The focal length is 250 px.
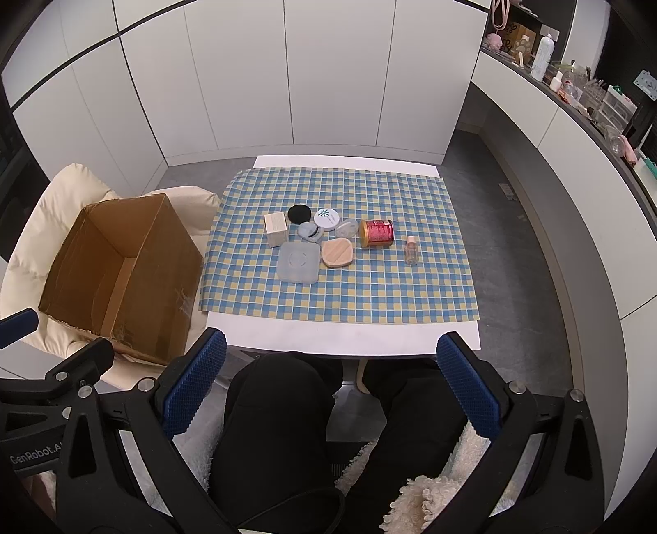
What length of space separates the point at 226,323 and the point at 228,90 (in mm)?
1182

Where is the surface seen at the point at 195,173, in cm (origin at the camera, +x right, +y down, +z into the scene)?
(-84.0, -53.7, 136.1)

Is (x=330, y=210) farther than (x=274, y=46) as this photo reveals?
No

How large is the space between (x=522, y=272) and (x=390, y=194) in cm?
96.7

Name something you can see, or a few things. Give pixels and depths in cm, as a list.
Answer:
- red can (377, 233): 50.4 cm
- checked cloth (370, 296): 48.8 cm

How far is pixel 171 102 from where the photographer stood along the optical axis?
1.009 metres

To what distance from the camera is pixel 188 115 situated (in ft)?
3.633

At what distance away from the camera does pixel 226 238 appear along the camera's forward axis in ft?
1.799

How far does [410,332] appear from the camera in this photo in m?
0.450

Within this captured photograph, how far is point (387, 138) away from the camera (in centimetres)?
129.9

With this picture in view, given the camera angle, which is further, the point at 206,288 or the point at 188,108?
the point at 188,108

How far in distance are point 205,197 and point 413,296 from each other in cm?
52.4

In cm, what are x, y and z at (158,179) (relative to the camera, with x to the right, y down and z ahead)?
(-112.5, -52.6, 132.7)

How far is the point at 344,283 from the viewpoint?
1.647 ft

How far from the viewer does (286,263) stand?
0.508 metres

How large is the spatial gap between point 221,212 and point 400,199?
17.82 inches

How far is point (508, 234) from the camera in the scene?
3.820 ft
